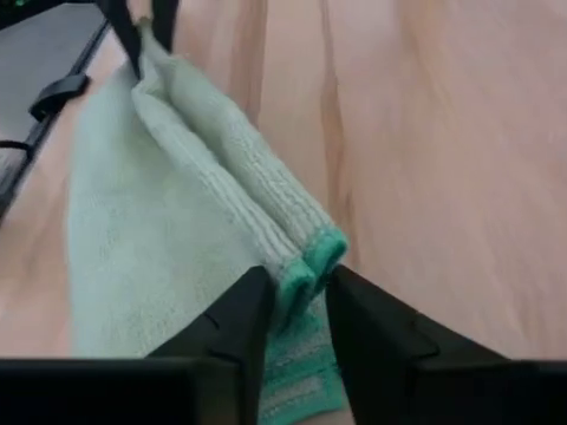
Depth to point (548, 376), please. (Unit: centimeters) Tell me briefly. The estimated depth of point (548, 376) from the camera is 3.7 centimeters.
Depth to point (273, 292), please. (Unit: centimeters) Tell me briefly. The estimated depth of point (273, 292) from the camera is 10.4 centimeters.
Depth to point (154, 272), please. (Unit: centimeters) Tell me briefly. The estimated depth of point (154, 272) from the camera is 16.9 centimeters.
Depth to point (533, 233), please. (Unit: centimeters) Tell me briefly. The estimated depth of point (533, 233) from the camera is 13.6 centimeters.
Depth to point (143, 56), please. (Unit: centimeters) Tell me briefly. The estimated depth of point (143, 56) from the camera is 18.5 centimeters.
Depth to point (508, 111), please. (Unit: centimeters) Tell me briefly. The estimated depth of point (508, 111) from the camera is 17.1 centimeters.
